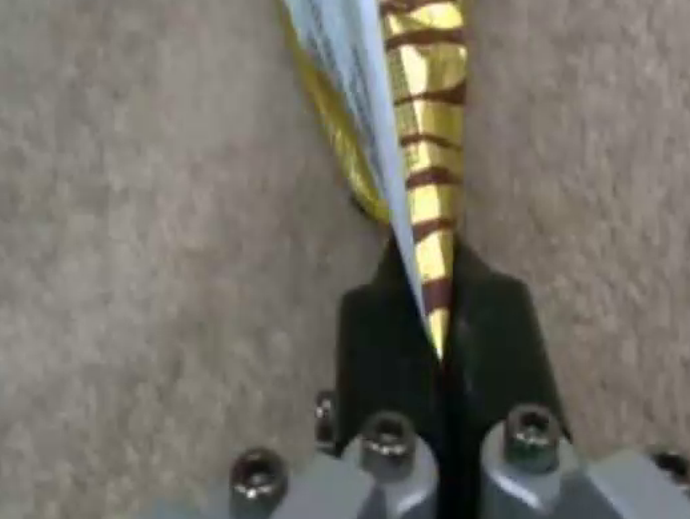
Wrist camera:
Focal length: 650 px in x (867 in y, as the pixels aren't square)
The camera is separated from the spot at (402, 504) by 3.4 inches.
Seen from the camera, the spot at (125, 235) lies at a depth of 5.7 inches.
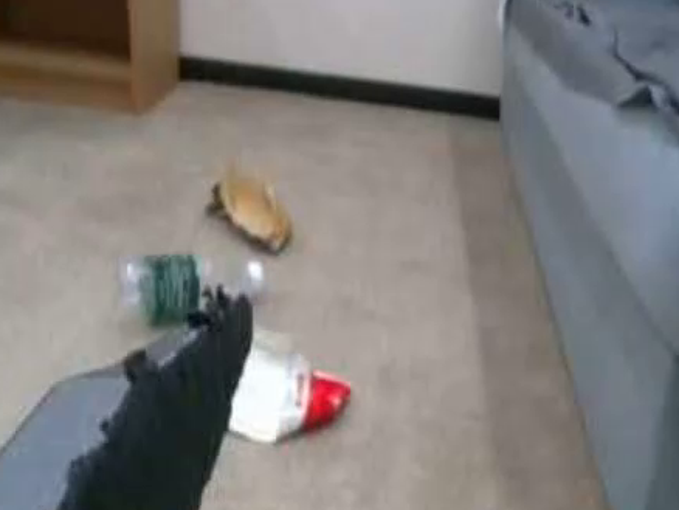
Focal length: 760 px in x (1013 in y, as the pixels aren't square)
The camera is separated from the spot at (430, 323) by 40.7 inches.
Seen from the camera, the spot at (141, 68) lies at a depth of 70.9 inches.
